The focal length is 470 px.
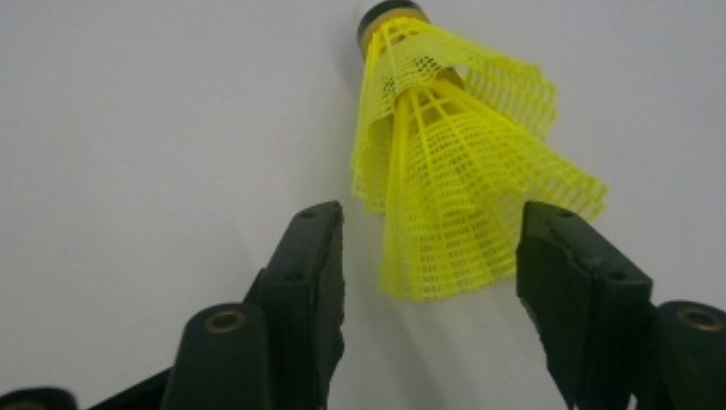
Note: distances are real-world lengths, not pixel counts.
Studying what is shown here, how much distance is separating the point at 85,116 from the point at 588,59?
0.193 meters

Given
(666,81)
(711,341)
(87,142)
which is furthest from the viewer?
(666,81)

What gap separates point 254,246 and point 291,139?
1.59 inches

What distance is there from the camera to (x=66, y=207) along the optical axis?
6.19 inches

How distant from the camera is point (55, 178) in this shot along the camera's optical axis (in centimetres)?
16.0

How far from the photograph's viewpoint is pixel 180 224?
0.157 meters

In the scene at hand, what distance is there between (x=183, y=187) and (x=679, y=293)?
17.5 centimetres

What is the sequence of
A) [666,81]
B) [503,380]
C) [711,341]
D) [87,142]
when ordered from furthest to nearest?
[666,81], [87,142], [503,380], [711,341]

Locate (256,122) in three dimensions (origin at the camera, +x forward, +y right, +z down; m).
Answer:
(0.171, -0.038, -0.030)

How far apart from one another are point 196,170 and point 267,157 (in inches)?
0.96

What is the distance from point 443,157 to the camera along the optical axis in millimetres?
112

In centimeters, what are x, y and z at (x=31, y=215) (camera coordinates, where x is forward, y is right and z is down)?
(15.6, -10.6, 0.3)

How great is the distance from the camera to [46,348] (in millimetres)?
143

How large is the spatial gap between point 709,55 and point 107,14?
0.247m

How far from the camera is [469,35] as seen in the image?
0.190 metres

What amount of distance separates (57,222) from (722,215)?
23.3cm

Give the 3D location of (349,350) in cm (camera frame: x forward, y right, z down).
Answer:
(14.6, -0.4, 4.5)

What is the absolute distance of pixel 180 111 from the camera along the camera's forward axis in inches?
6.75

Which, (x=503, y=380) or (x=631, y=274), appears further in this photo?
(x=503, y=380)

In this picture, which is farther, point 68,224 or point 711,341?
point 68,224

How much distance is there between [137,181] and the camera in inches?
6.36

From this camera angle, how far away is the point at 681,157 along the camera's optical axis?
0.176 m

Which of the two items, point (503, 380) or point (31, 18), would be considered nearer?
point (503, 380)
